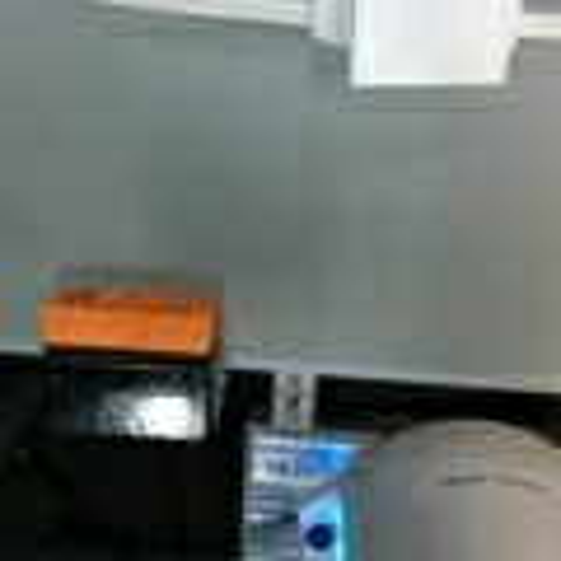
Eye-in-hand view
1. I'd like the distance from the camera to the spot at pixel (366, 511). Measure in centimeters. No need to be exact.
37
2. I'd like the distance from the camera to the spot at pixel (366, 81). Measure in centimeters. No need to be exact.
19
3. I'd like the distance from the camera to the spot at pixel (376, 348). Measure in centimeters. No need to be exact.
26
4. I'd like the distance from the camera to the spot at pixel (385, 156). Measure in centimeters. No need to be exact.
23
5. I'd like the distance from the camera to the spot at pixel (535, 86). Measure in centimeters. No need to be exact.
22
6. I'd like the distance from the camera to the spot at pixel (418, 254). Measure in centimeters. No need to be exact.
24
